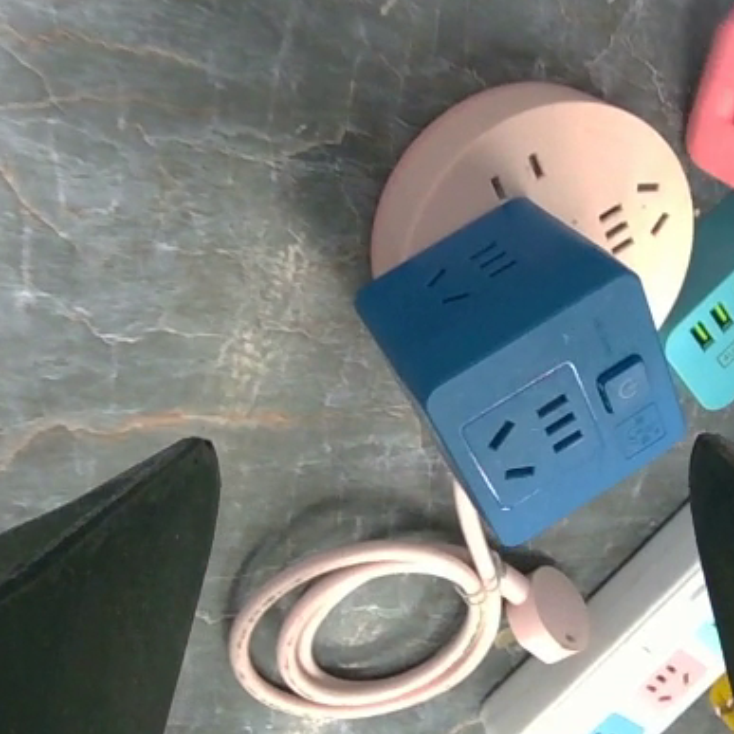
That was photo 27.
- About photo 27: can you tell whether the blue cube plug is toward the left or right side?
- right
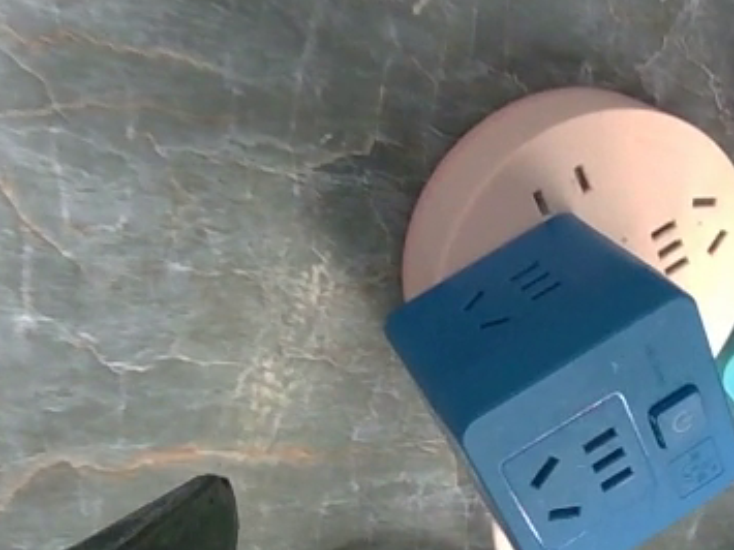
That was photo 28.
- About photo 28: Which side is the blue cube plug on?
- right
